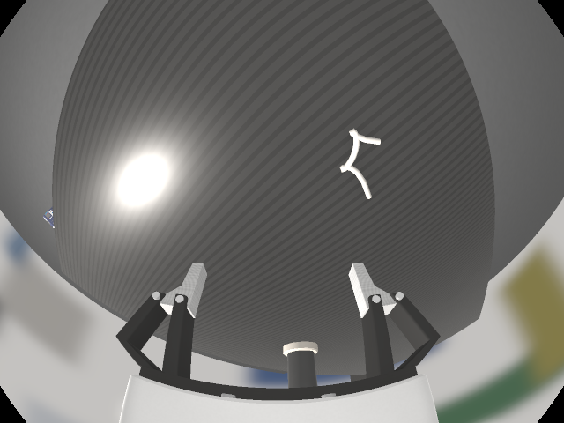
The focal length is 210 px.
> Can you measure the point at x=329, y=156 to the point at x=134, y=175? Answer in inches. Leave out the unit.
7.7
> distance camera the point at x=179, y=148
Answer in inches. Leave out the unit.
6.4
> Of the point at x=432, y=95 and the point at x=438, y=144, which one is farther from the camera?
point at x=438, y=144
